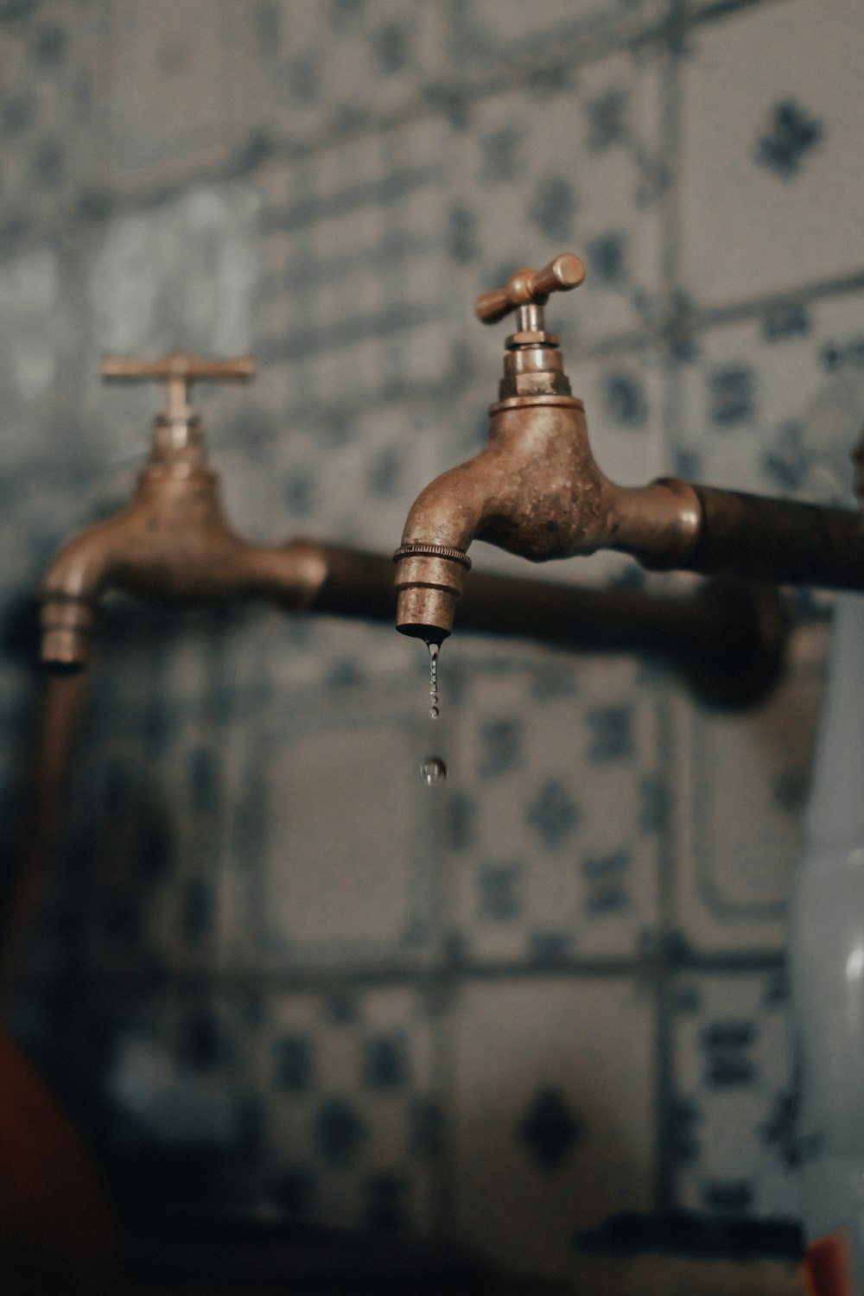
Operator: Could a parallel gripper set to 10 millimetres close around the horizontal pipe near [596, 619]? Return a boolean.
Robot: False
Operator: Could a parallel gripper set to 50 millimetres close around the faucet nozzle near [429, 588]? Return a boolean.
Robot: True
Operator: What's the end-to-end length of the threaded nozzle ring near [431, 552]? Report lengths in millimeters. Digits only.
Robot: 25
Operator: What is the maximum extent of the faucet nozzle near [429, 588]? Report lengths in millimeters. Digits only.
Robot: 31
